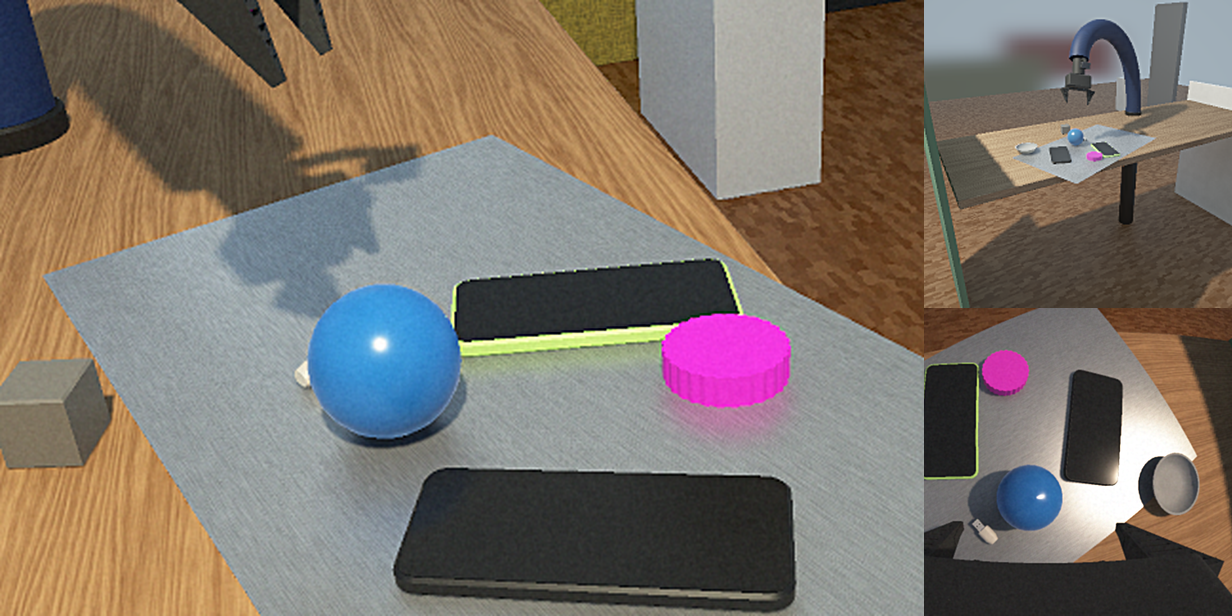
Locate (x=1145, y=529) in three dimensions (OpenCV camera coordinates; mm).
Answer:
(92, 88, 330)

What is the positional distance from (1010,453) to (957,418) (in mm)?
72

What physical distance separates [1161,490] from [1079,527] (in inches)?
4.89

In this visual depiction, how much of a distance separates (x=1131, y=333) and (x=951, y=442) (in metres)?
0.310

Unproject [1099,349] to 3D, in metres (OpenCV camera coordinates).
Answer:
(0.034, -0.159, 0.345)

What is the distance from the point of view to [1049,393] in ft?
1.023

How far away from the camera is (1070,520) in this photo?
11.76 inches

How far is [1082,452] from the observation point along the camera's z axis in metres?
0.306

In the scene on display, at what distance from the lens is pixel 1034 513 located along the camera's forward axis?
0.736 ft

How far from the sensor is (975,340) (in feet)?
0.954

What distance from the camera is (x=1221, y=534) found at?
14.78 inches

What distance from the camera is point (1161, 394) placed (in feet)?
1.208

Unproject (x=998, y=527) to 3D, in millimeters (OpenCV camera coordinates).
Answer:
(-88, 73, 271)

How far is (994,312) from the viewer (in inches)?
40.30

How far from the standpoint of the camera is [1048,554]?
11.22 inches
